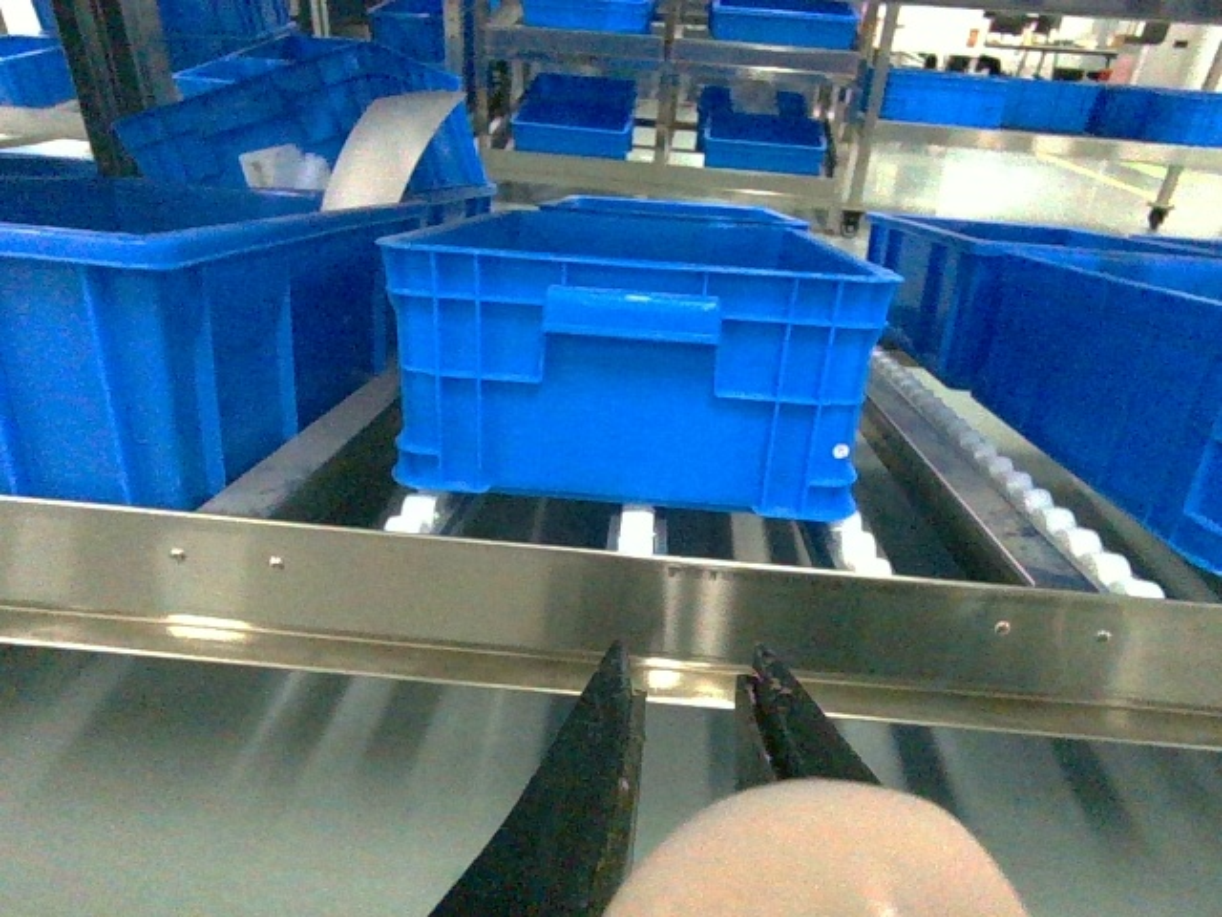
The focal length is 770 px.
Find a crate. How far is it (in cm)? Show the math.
Pixel: (625, 358)
Edges: (399, 341), (866, 377)
Apparent size = √((866 − 399)² + (377 − 341)²) = 468 px
True size ≈ 28.8 cm
Depth = focal length × true size ÷ apparent size = 770 × 28.8 ÷ 468 = 47.4 cm
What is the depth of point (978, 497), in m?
0.527
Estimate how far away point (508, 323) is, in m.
0.461
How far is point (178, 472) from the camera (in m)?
0.431
